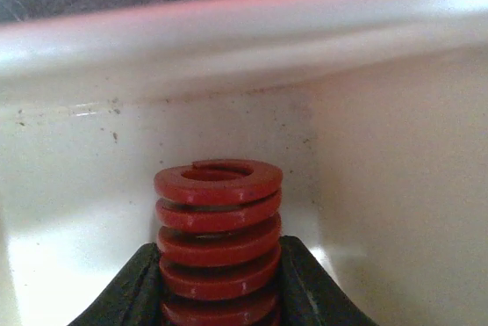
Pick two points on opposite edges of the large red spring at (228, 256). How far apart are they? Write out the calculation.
True span ≈ 2.8 cm
Edges: (161, 256), (279, 256)
Span in the image = 279 − 161 = 118 px
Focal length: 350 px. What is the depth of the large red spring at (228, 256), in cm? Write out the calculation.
Distance = focal length × true span ÷ span in the image = 350 × 2.8 ÷ 118 = 8.3 cm
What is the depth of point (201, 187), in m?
0.079
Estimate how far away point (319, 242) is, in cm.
10.6
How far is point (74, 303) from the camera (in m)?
0.105
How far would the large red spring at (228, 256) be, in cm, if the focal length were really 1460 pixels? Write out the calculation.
Distance = focal length × true span ÷ span in the image = 1460 × 2.8 ÷ 118 = 34.6 cm
